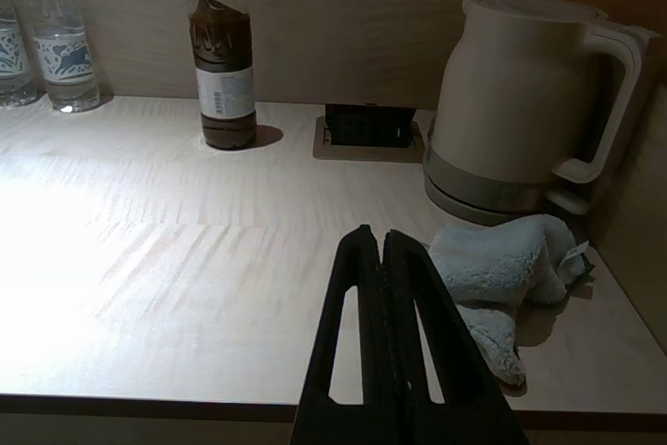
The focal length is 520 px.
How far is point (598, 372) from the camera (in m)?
0.36
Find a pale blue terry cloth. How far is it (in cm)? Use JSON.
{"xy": [509, 263], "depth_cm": 35.0}
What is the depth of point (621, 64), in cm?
39.9
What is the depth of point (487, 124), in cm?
45.0
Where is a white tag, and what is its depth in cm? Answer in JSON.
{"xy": [223, 88], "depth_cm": 56.0}
